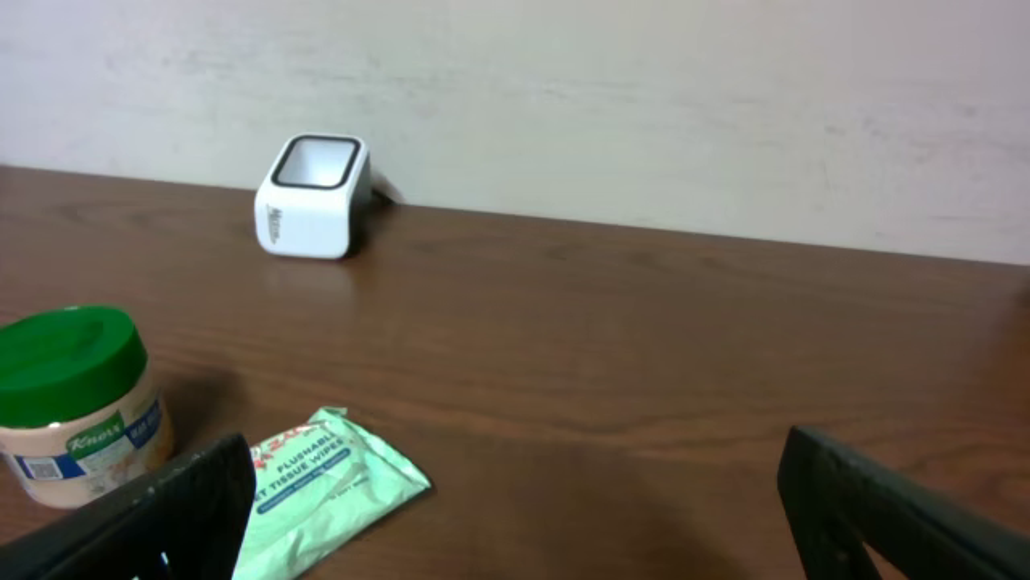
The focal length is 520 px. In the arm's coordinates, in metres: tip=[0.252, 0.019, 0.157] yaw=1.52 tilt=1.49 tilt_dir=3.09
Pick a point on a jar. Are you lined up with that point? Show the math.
Jar: at (84, 416)
Where the gripper would land, going straight down: below the image
Error right in the image ≈ -0.188 m
Error up in the image ≈ 0.106 m
Image right, in the arm's axes = (cos(yaw), sin(yaw)) = (cos(1.52), sin(1.52)) = (0.051, 0.999)
Image up, in the arm's axes = (-sin(yaw), cos(yaw)) = (-0.999, 0.051)
Move = error right * image right + error up * image up = -0.188 * (0.051, 0.999) + 0.106 * (-0.999, 0.051) = (-0.115, -0.182) m
Goal = tip + move = (0.252, 0.019) + (-0.115, -0.182) = (0.137, -0.163) m
Length of the move = sqrt((-0.115)^2 + (-0.182)^2) = 0.215 m
Lined up (within 0.02 m)? 0.215 >= 0.02, so no
